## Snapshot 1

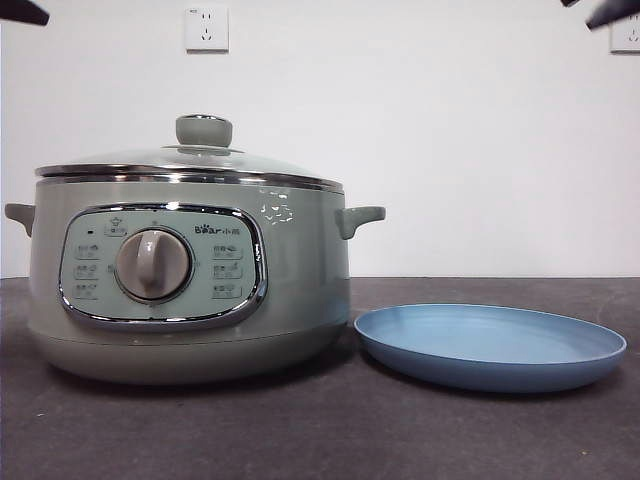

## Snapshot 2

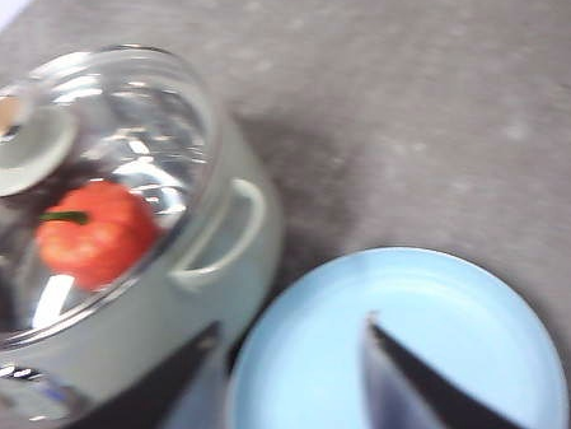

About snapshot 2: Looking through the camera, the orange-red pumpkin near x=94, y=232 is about 392 millimeters away.
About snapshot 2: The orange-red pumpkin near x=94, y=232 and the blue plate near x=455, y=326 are 249 millimeters apart.
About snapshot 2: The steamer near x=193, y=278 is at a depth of 319 millimeters.
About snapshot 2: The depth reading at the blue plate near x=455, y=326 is 370 millimeters.
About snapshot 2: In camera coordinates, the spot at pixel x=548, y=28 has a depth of 494 millimeters.
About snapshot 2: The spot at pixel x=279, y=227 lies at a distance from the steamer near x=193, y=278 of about 115 millimeters.
